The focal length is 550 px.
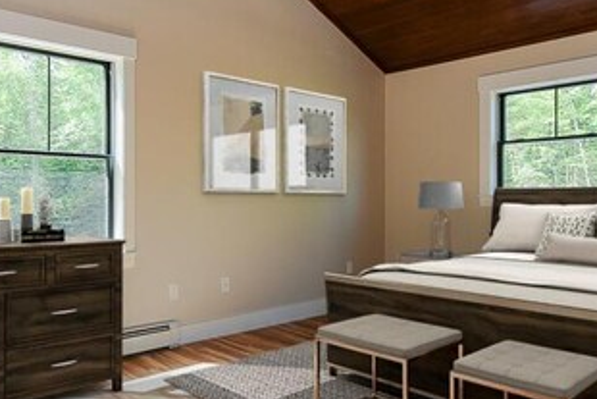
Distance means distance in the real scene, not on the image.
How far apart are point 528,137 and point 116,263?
12.8ft

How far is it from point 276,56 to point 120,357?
3.00m

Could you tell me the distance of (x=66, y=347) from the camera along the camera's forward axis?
2789mm

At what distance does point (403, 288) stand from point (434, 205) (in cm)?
203

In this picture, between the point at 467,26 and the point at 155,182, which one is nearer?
the point at 155,182

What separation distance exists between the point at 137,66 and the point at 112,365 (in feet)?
6.77

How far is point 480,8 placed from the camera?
5.00 meters

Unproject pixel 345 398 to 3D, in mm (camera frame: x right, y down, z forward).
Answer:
(234, 1104, 3179)

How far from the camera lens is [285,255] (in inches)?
199

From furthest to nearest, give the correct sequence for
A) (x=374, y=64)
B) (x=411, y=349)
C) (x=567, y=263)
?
(x=374, y=64) > (x=567, y=263) > (x=411, y=349)

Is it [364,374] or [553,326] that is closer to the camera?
[553,326]

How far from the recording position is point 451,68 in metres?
5.69

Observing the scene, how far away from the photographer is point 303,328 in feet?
15.7

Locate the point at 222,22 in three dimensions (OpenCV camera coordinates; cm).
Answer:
(-64, -143, 446)

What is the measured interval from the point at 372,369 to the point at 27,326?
189 centimetres

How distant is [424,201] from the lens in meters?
5.14

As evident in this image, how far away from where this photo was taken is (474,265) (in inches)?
144

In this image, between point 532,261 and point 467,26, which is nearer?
point 532,261

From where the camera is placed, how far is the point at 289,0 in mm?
5115

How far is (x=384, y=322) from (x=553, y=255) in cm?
149

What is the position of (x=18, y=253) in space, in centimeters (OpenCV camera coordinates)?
(-141, 27, 257)

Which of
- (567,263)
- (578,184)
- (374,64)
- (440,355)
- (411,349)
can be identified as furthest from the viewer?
(374,64)

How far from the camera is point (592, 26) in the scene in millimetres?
4934
